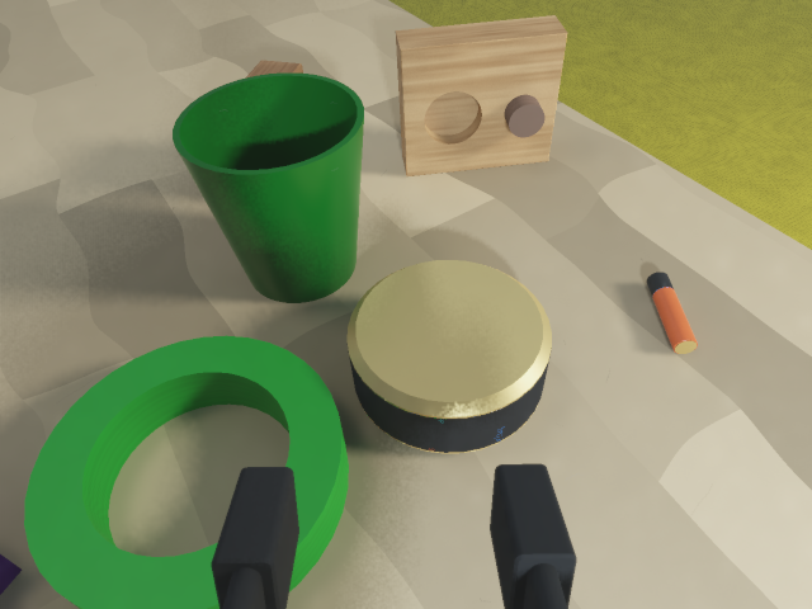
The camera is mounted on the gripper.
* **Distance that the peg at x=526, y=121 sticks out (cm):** 1.1
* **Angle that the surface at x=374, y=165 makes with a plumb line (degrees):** 90
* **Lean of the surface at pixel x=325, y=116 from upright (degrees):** 9
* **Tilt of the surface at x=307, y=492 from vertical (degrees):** 90
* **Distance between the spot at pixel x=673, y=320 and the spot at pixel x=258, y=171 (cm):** 19.5
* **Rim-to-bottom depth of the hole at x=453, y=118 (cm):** 1.0
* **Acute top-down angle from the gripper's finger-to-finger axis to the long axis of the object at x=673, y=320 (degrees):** 90
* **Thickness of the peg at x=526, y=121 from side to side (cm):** 2.1
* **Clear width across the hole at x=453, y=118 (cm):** 3.4
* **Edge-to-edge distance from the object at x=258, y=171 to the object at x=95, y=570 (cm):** 3.9
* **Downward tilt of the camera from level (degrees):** 47
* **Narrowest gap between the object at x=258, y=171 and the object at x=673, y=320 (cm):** 14.7
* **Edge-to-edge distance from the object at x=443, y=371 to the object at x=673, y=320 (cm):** 6.0
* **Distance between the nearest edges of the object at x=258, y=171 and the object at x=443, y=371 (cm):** 3.1
